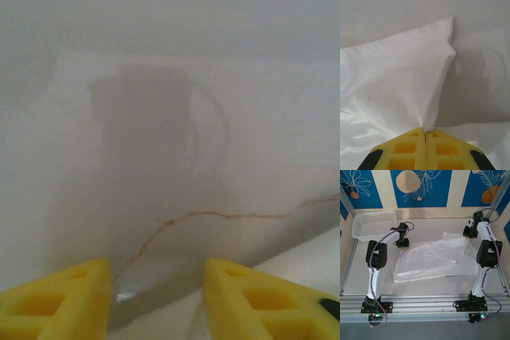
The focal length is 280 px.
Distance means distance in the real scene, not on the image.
Going straight from the spot at x=271, y=207 to the spot at x=338, y=319 covers 0.038m.
Along the camera's viewing axis, the spot at x=338, y=319 is 0.059m out.
The estimated distance from the spot at x=84, y=207 to the spot at x=274, y=269 is 0.066m.
Measured from the camera, the spot at x=274, y=269 is 0.095m away.
